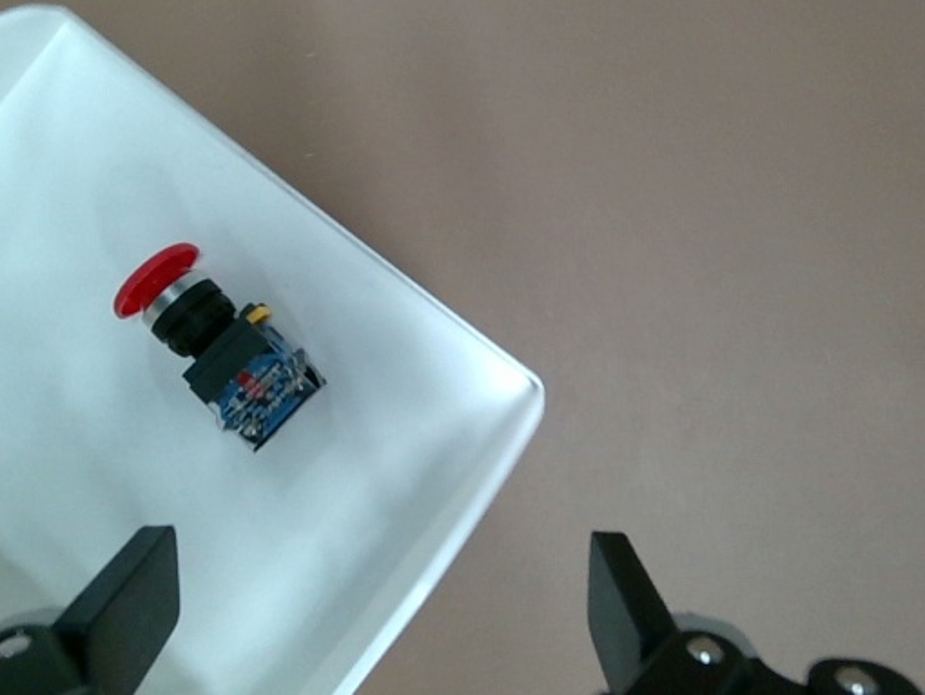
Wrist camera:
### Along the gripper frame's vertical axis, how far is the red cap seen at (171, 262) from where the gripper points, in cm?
up by 6.0

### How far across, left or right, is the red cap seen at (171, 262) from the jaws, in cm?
left by 8.6

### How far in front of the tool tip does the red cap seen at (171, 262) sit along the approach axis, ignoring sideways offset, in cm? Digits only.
10.5

